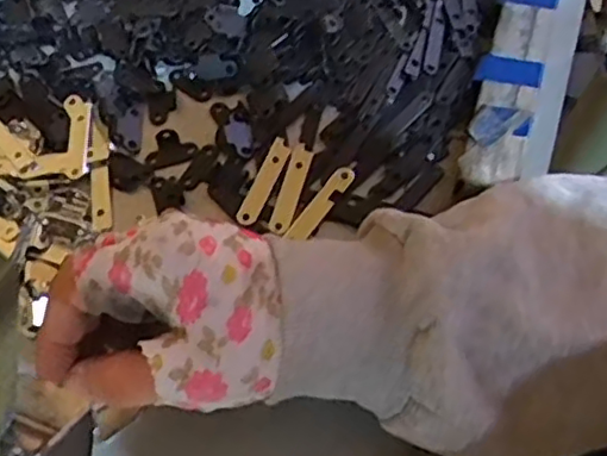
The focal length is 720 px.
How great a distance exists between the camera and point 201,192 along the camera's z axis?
0.382 metres

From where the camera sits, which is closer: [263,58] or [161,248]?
[161,248]

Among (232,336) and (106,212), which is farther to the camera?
(106,212)

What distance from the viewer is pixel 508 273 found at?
0.916ft

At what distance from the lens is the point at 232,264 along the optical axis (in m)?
0.268

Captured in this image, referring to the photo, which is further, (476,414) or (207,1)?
(207,1)

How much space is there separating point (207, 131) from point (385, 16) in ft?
0.416

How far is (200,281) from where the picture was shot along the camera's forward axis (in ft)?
0.862

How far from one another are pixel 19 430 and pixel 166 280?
0.130 metres

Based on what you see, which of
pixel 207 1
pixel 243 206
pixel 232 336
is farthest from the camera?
pixel 207 1

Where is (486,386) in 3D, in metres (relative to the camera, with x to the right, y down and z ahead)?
(0.072, 0.062, 0.288)

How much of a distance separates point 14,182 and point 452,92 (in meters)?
0.243

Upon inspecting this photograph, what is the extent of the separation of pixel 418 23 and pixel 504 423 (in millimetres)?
232

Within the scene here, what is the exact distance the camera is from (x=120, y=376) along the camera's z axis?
0.270 metres

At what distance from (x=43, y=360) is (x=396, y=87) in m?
0.233

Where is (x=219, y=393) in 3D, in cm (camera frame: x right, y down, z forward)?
(-3.1, 6.1, 26.6)

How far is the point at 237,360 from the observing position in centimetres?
26.3

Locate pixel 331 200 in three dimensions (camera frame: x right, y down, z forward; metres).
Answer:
(0.014, -0.014, 0.375)

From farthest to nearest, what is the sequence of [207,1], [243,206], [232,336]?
[207,1] → [243,206] → [232,336]

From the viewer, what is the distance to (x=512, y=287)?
0.279m

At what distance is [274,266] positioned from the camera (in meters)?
0.277

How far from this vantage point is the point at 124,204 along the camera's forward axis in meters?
0.381
